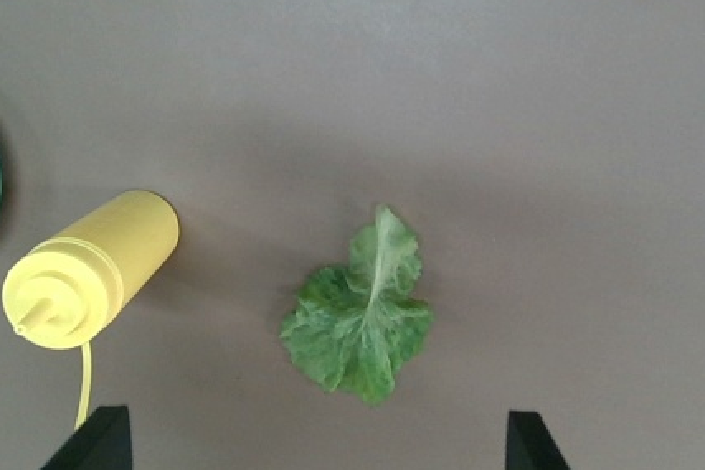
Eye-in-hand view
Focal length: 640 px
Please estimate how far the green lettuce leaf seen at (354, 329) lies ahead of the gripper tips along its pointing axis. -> approx. 35.6 cm
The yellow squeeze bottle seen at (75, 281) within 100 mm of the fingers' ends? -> no
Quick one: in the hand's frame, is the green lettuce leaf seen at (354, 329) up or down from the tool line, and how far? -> 9.5 cm down
